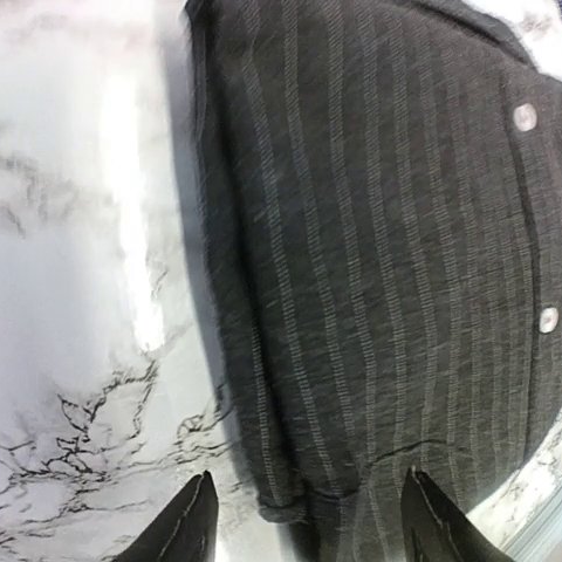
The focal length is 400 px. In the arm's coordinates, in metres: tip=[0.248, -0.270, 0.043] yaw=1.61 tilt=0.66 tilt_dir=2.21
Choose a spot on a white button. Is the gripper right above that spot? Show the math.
White button: pixel (549, 315)
Going straight down, the gripper lands at: (259, 450)
Error right in the picture ≈ 0.125 m
Error up in the picture ≈ 0.034 m
Picture right, in the arm's axes = (cos(yaw), sin(yaw)) = (cos(1.61), sin(1.61)) = (-0.039, 0.999)
Picture up, in the arm's axes = (-sin(yaw), cos(yaw)) = (-0.999, -0.039)
Move = error right × picture right + error up × picture up = 0.125 × (-0.039, 0.999) + 0.034 × (-0.999, -0.039) = (-0.039, 0.124) m
New position = tip + move = (0.248, -0.270) + (-0.039, 0.124) = (0.209, -0.146) m
Length of the move = √((-0.039)² + 0.124²) = 0.130 m
Lined up (within 0.02 m)? 0.130 ≥ 0.02, so no
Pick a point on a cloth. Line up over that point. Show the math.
Cloth: pixel (398, 205)
Going straight down, the gripper lands at: (259, 450)
Error right in the picture ≈ 0.037 m
Error up in the picture ≈ 0.075 m
Picture right, in the arm's axes = (cos(yaw), sin(yaw)) = (cos(1.61), sin(1.61)) = (-0.039, 0.999)
Picture up, in the arm's axes = (-sin(yaw), cos(yaw)) = (-0.999, -0.039)
Move = error right × picture right + error up × picture up = 0.037 × (-0.039, 0.999) + 0.075 × (-0.999, -0.039) = (-0.076, 0.034) m
New position = tip + move = (0.248, -0.270) + (-0.076, 0.034) = (0.172, -0.236) m
Length of the move = √((-0.076)² + 0.034²) = 0.083 m
Lined up before the move (within 0.02 m)? 0.083 ≥ 0.02, so no
